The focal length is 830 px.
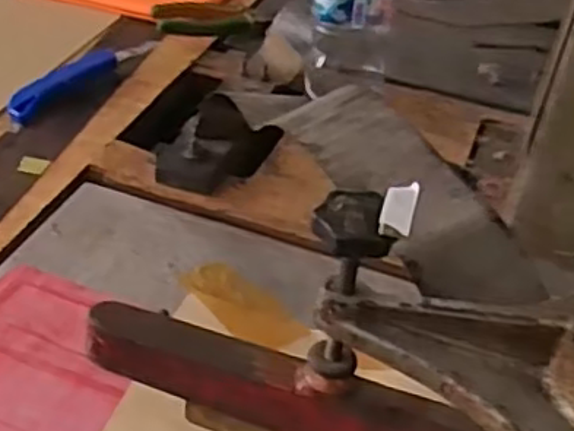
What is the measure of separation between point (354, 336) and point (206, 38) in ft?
2.058

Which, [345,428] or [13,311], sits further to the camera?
[13,311]

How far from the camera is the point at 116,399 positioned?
0.496m

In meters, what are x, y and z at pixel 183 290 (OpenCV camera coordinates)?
(-0.074, 0.053, 0.585)

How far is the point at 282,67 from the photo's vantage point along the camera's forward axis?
0.797 meters

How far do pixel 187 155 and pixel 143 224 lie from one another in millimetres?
86

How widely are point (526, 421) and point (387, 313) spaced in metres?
0.069

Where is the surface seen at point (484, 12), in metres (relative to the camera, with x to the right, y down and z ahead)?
(0.217, -0.228, 0.971)

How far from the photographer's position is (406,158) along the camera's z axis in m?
0.467

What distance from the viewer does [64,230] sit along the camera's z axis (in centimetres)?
62.8

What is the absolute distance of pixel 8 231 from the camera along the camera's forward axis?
24.45 inches

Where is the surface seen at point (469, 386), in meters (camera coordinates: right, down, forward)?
(0.073, 0.069, 0.347)

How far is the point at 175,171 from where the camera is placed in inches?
27.40

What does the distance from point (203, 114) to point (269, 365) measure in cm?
34.8

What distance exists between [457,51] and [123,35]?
0.362m

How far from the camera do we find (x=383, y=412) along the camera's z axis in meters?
0.400

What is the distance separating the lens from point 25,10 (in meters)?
0.987

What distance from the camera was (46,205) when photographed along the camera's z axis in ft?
2.137

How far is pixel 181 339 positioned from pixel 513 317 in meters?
0.164
